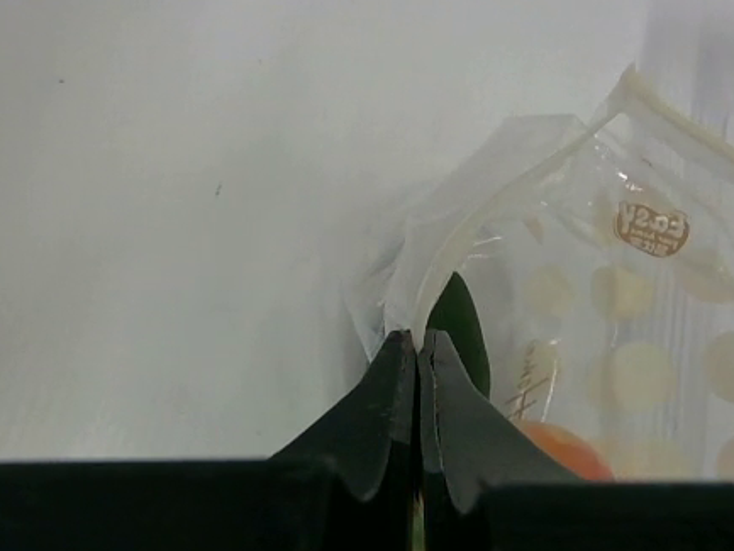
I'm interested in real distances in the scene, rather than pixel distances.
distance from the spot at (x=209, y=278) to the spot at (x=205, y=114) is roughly 3.3 inches
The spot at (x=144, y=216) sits 12.4 inches from the camera.
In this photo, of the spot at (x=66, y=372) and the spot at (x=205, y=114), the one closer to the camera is the spot at (x=66, y=372).
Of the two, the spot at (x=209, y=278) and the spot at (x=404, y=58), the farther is the spot at (x=404, y=58).
